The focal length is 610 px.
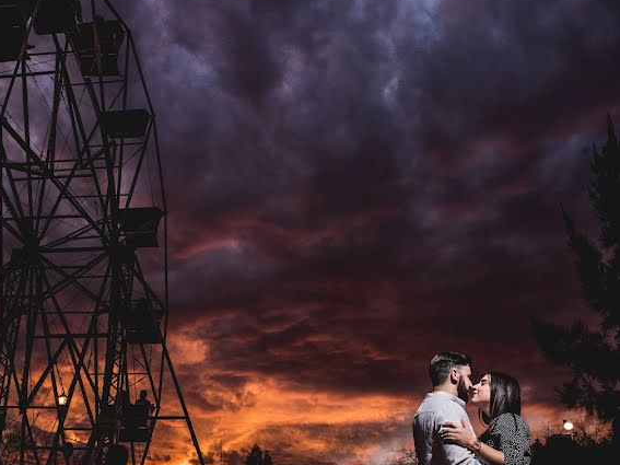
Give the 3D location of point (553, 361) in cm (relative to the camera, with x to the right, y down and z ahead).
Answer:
(1092, 587, 2920)

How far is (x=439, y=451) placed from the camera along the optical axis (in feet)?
11.8

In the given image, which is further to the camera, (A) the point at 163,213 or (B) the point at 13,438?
(B) the point at 13,438

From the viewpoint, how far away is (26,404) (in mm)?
15952

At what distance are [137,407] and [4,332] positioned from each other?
8474mm

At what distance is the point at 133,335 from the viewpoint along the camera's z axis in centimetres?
2214

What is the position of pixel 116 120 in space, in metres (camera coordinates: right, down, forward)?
(-6.29, -3.62, 19.41)

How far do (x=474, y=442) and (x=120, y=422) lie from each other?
63.7 ft

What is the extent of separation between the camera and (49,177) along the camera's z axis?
15248mm

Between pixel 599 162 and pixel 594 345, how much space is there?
8.87 meters

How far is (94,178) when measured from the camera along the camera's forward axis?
58.3 ft

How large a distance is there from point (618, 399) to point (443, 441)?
2667 cm

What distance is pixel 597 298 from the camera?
29.2m

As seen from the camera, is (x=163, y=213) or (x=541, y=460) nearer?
(x=541, y=460)

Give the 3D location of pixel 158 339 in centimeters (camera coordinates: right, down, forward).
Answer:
(-565, 397, 2222)

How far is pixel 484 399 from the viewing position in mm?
4163

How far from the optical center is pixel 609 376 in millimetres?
27828

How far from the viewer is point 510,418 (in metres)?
4.02

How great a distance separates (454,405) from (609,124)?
31915 millimetres

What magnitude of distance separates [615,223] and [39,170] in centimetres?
2600

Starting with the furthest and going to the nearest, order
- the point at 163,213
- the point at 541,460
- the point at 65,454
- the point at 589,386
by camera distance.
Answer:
the point at 589,386
the point at 163,213
the point at 65,454
the point at 541,460

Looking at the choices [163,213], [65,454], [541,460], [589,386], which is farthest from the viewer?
[589,386]
